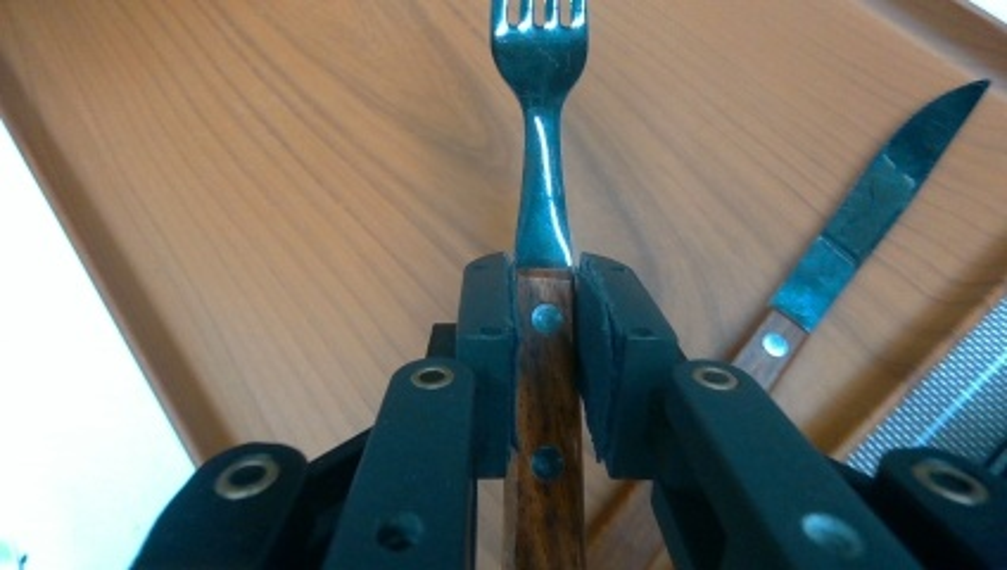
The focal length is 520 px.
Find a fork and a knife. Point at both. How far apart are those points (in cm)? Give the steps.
Fork: at (540, 51), depth ≈ 10.8 cm
Knife: at (896, 172), depth ≈ 15.3 cm
Offset across the image ≈ 11.1 cm
Depth offset = 15.3 - 10.8 = 4.5 cm
Distance = √(offset across the image² + depth offset²) = √(11.1² + 4.5²) = 12.0 cm
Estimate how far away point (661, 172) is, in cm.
16.2
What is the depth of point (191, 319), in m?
0.155
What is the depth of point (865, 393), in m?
0.134
